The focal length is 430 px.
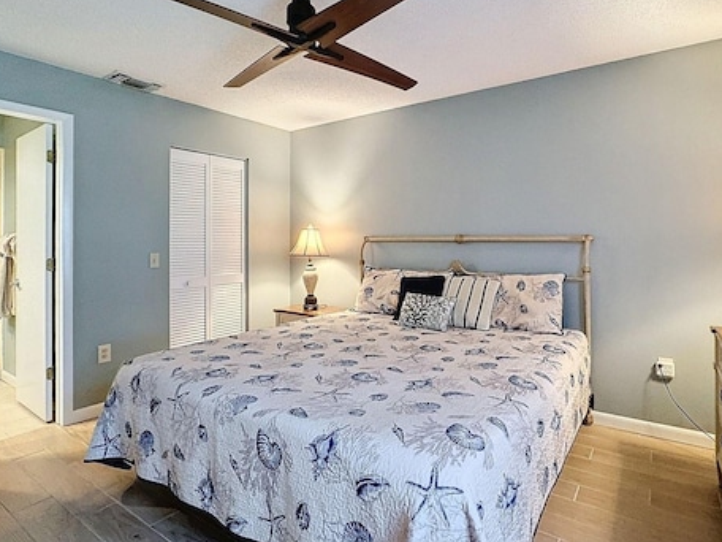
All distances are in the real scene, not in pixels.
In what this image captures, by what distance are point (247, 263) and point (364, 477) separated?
136 inches

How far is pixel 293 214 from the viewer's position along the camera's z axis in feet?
15.8

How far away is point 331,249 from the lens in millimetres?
4444

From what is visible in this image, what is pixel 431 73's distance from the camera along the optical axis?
2.98 metres

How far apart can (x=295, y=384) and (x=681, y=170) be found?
8.69ft

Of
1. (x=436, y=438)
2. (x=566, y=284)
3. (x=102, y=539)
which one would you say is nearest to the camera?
(x=436, y=438)

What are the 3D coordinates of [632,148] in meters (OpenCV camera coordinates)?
(1.84, -0.83, 2.67)

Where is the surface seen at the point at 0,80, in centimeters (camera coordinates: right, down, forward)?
(-231, -125, 289)

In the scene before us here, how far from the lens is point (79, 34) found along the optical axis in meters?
2.61

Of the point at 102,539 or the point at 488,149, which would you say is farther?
the point at 488,149

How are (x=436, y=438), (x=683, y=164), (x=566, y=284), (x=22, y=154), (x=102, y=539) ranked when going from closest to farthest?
(x=436, y=438) < (x=102, y=539) < (x=683, y=164) < (x=566, y=284) < (x=22, y=154)

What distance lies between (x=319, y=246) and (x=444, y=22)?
248cm

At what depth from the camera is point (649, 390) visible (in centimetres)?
270

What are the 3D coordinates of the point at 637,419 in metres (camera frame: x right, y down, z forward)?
(1.85, 0.98, 2.76)

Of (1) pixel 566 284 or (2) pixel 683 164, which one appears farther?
(1) pixel 566 284

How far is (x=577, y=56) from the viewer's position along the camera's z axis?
262cm

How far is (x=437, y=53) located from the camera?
2637 mm

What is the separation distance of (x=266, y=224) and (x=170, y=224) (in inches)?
39.5

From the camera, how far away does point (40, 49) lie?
9.37 ft

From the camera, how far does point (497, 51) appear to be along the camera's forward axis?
258 cm

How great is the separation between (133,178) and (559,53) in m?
3.35

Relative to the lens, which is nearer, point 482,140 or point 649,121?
point 649,121

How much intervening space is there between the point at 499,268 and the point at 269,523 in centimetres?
241
